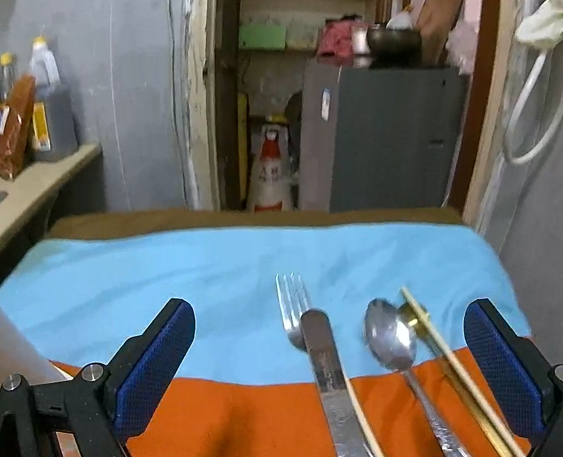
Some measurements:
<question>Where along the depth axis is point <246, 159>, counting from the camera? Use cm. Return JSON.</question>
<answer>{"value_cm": 174.1}</answer>
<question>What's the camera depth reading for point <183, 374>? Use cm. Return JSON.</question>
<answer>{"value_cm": 20.1}</answer>
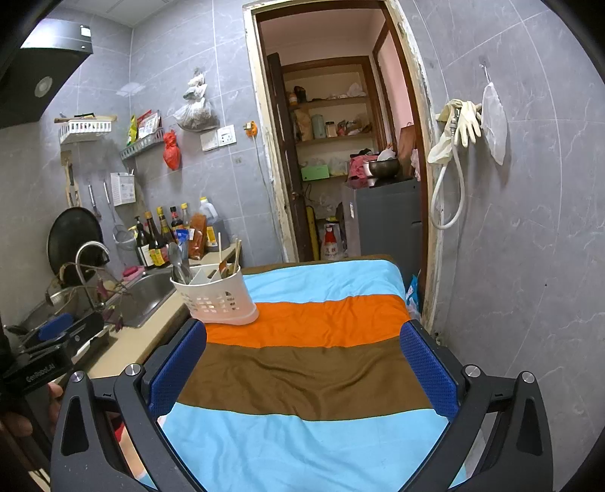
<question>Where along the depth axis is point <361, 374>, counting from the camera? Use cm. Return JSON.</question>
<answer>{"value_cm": 32.1}</answer>
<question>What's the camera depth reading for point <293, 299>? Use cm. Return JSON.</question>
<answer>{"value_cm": 56.9}</answer>
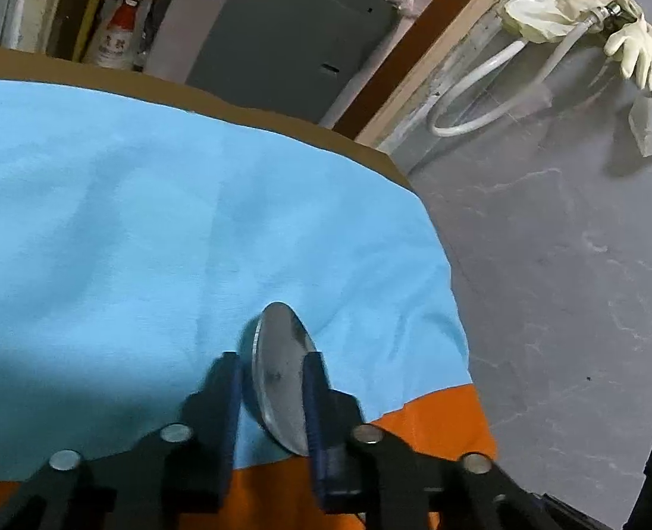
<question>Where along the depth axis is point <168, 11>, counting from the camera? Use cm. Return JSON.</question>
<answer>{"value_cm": 94.9}</answer>
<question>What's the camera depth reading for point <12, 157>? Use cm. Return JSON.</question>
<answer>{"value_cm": 8.7}</answer>
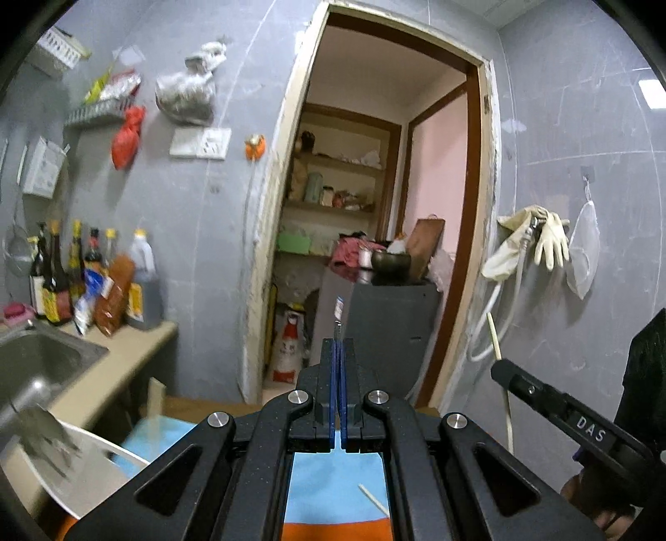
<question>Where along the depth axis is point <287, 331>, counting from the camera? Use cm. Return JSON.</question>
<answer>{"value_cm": 167.0}</answer>
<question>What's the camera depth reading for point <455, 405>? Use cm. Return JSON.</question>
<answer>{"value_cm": 88.2}</answer>
